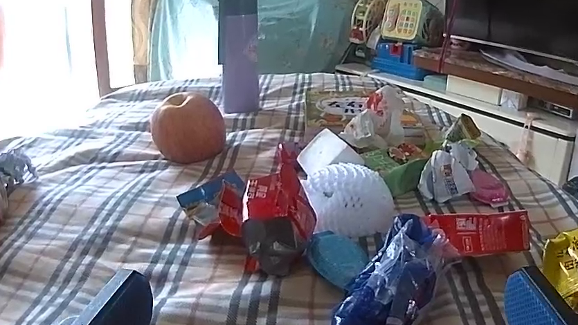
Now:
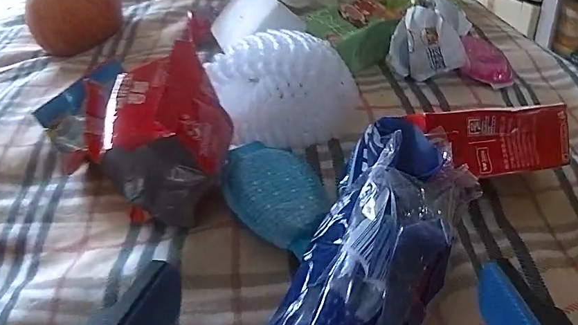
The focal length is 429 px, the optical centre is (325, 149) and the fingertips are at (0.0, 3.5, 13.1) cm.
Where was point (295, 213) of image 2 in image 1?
[350, 269]
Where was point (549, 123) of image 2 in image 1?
[514, 222]
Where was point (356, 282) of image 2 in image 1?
[381, 287]
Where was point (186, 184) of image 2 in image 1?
[282, 253]
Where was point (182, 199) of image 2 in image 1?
[279, 261]
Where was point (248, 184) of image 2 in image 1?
[323, 252]
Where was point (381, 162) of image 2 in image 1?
[400, 234]
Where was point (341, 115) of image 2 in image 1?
[383, 219]
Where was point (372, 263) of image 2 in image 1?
[390, 279]
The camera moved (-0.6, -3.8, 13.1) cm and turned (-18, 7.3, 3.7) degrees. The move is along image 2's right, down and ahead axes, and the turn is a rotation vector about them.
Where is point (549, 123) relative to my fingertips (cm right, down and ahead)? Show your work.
Same point in image 1: (514, 222)
Lens distortion: large, but it has little effect on this depth
Without the rotation = (514, 222) rotated by (18, -7.3, -3.7) degrees = (451, 76)
Disparity in x = 451 - 549 = -98 px
Pixels from centre = 451 - 325 = 126 px
Depth = (focal length × move right - pixels from centre × move ahead) / disparity = (429 × (-0.6) - 126 × 13.1) / (-98) = (-257.4 - 1650.6) / (-98) = -1908 / (-98) = 19.5 cm
Right of the camera ≈ 11.3 cm
Down from the camera ≈ -1.3 cm
From the fingertips = (right, down, depth) - fingertips = (11.3, -1.3, 19.5) - (0.0, 3.5, 13.1) = (11.3, -4.8, 6.4) cm
Between the fingers? no
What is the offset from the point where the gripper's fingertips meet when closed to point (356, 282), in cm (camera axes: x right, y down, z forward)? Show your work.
Same point in image 1: (381, 287)
Lens distortion: small
Without the rotation = (381, 287) rotated by (18, -7.3, -3.7) degrees = (328, 145)
Disparity in y = 145 - 282 = -137 px
Pixels from centre = 145 - 149 = -4 px
Depth = (focal length × move down - pixels from centre × move ahead) / disparity = (429 × (-3.8) - (-4) × 13.1) / (-137) = (-1630.2 - (-52.4)) / (-137) = -1577.8 / (-137) = 11.5 cm
Right of the camera ≈ 0.9 cm
Down from the camera ≈ 3.7 cm
From the fingertips = (right, down, depth) - fingertips = (0.9, 3.7, 11.5) - (0.0, 3.5, 13.1) = (0.9, 0.2, -1.6) cm
Between the fingers? yes
